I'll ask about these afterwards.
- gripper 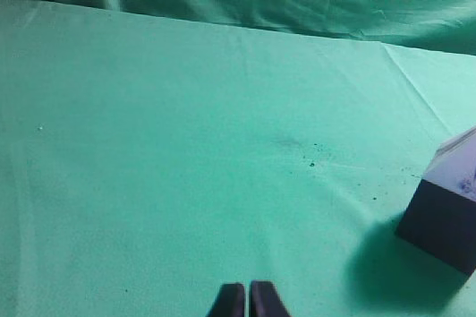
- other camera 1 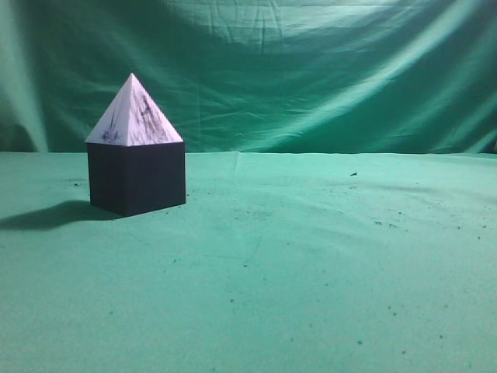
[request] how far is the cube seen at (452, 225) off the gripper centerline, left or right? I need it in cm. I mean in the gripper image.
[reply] Right by 15.0 centimetres
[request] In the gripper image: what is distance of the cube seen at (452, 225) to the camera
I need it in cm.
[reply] About 32.2 centimetres
